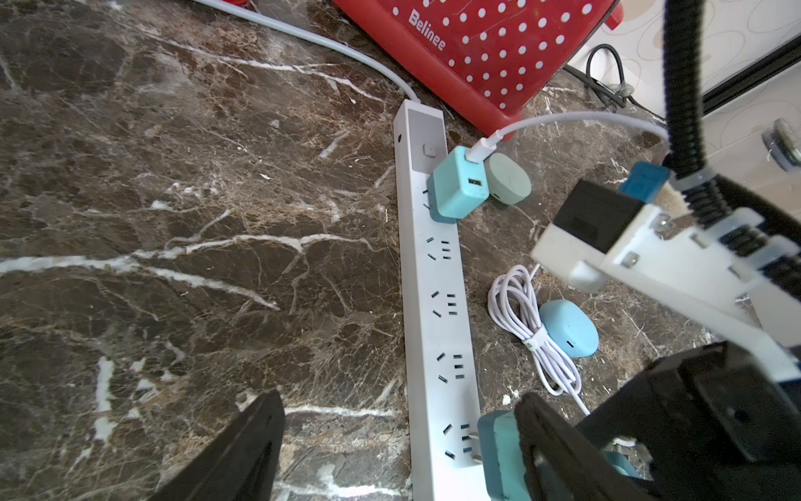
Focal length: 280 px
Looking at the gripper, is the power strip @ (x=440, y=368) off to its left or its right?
Hmm, right.

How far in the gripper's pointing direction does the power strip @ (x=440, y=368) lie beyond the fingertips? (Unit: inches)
Something like 3.1 inches.

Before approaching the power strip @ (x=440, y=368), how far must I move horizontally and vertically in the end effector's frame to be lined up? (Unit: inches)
You'd move 1.2 inches to the right and 2.7 inches down.

